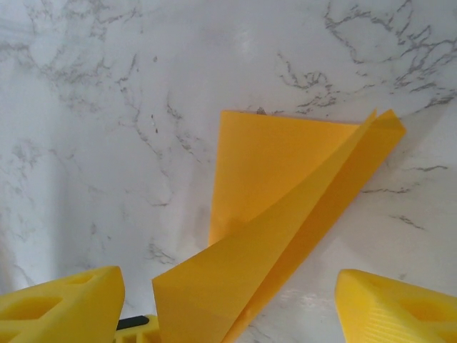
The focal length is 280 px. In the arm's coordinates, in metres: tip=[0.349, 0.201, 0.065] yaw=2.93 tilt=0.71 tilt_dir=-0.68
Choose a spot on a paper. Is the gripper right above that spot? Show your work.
Paper: pixel (289, 174)
Spot straight below the gripper: (278, 250)
Offset right in the image ~ -0.003 m
Offset up in the image ~ 0.030 m
Image right, in the arm's axes = (cos(yaw), sin(yaw)) = (cos(2.93), sin(2.93)) = (-0.978, 0.210)
Image up, in the arm's axes = (-sin(yaw), cos(yaw)) = (-0.210, -0.978)
Move = offset right * image right + offset up * image up = -0.003 * (-0.978, 0.210) + 0.030 * (-0.210, -0.978) = (-0.003, -0.030) m
Goal = tip + move = (0.349, 0.201) + (-0.003, -0.030) = (0.346, 0.171) m
Length of the move = sqrt((-0.003)**2 + (-0.030)**2) = 0.030 m
Lined up (within 0.02 m)? 0.030 >= 0.02, so no
